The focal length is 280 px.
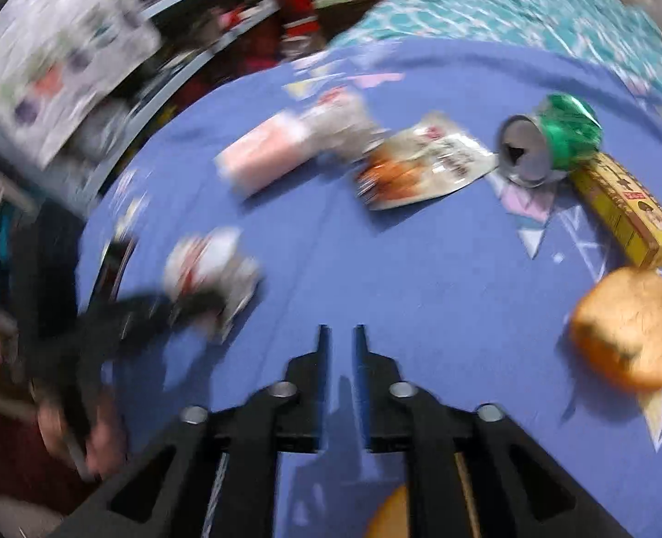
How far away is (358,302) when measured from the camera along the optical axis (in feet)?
0.60

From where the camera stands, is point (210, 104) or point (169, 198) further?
point (210, 104)

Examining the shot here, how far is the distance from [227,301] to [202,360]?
0.06 metres

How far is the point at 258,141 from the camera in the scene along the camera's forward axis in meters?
0.23

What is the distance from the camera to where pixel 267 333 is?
19.1cm

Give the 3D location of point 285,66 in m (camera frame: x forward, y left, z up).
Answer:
(0.465, 0.096, 0.411)

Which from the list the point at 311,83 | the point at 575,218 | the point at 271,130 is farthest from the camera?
the point at 311,83

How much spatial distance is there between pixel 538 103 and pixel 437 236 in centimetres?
23.6

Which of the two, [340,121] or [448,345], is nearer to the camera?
[448,345]

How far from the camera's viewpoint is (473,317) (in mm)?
153

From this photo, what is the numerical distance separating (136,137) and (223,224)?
0.94m

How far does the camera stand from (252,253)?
0.23 metres

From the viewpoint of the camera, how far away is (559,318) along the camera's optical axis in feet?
0.43

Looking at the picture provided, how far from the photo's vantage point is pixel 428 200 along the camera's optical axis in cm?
20.2

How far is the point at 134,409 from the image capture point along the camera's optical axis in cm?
19.8

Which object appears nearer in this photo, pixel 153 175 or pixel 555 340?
pixel 555 340

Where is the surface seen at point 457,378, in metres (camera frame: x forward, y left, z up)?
(0.141, -0.071, -0.062)

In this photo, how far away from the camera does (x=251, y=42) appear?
4.194ft

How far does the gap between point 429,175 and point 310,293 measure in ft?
0.41

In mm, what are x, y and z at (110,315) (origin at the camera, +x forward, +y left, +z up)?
(135, 137, -29)

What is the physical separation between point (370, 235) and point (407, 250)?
1.18 inches

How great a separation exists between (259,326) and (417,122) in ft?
0.78

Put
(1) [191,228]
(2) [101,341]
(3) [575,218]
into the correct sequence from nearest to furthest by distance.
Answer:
(2) [101,341]
(3) [575,218]
(1) [191,228]
